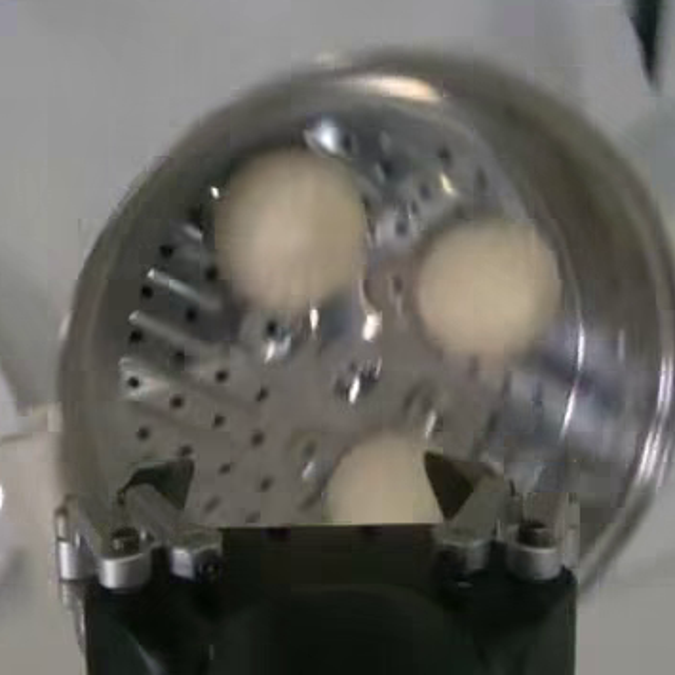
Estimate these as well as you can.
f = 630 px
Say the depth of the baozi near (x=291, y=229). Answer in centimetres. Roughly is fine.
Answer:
The baozi near (x=291, y=229) sits about 29cm away.
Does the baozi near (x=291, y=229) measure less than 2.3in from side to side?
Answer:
Nope.
